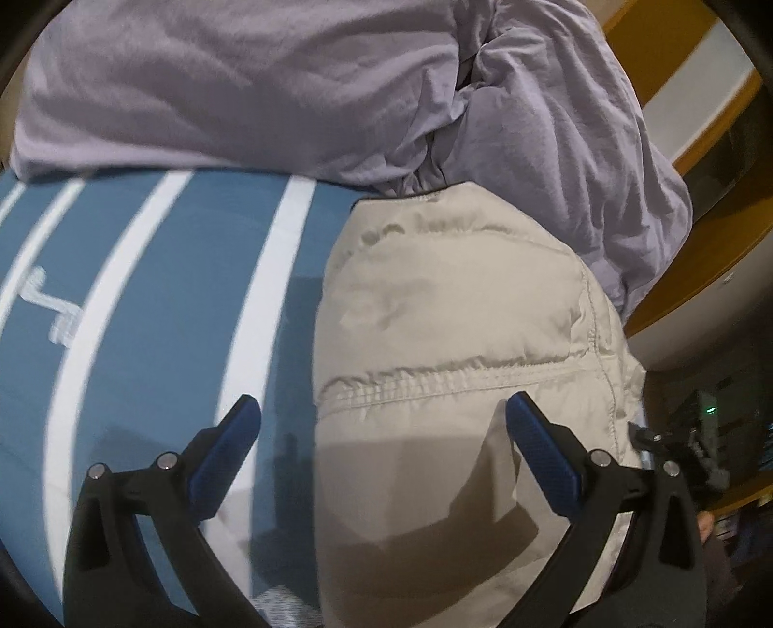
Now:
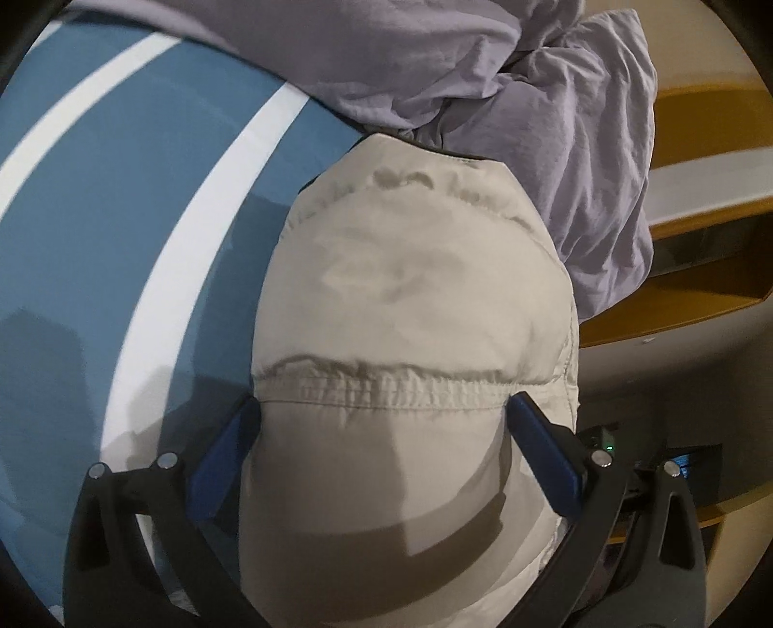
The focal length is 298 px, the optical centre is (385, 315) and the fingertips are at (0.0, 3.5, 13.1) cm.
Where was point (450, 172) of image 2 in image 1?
[414, 213]
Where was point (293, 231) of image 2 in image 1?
[325, 294]
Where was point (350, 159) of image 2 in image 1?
[347, 229]
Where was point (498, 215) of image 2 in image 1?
[467, 231]
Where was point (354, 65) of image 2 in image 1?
[337, 142]
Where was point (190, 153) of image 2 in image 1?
[235, 259]
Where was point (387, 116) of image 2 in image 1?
[386, 171]
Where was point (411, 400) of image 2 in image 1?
[406, 393]
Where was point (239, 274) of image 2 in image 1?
[298, 339]
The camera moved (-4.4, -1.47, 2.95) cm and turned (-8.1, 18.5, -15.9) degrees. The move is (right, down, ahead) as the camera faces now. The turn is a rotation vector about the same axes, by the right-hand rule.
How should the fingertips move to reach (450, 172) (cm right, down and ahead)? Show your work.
In image 1: (414, 213)
Lens distortion: large, but it has little effect on this depth
With the camera's turn undone = (414, 213) rotated by (8.1, -18.5, 15.9) degrees = (352, 162)
Disparity in x = 352 - 450 = -98 px
Pixels from centre = 352 - 385 = -33 px
Depth = (focal length * move right - pixels from centre * move ahead) / disparity = (298 * (-4.4) - (-33) * 2.95) / (-98) = (-1311.2 - (-97.35)) / (-98) = -1213.85 / (-98) = 12.4 cm
Right of the camera ≈ 3.0 cm
Down from the camera ≈ -6.7 cm
Offset = (right, down, depth) - fingertips = (3.0, -6.7, 12.4) - (0.0, 3.5, 13.1) = (3.0, -10.2, -0.7) cm
Would closing now pinch that exact spot? no
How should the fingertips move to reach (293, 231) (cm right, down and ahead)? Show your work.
In image 1: (325, 294)
Lens distortion: small
With the camera's turn undone = (325, 294) rotated by (8.1, -18.5, 15.9) degrees = (228, 213)
Disparity in x = 228 - 293 = -65 px
Pixels from centre = 228 - 385 = -157 px
Depth = (focal length * move right - pixels from centre * move ahead) / disparity = (298 * (-4.4) - (-157) * 2.95) / (-65) = (-1311.2 - (-463.15)) / (-65) = -848.05 / (-65) = 13.0 cm
Right of the camera ≈ -4.3 cm
Down from the camera ≈ -3.9 cm
Offset = (right, down, depth) - fingertips = (-4.3, -3.9, 13.0) - (0.0, 3.5, 13.1) = (-4.3, -7.4, -0.1) cm
Would closing now pinch that exact spot? no
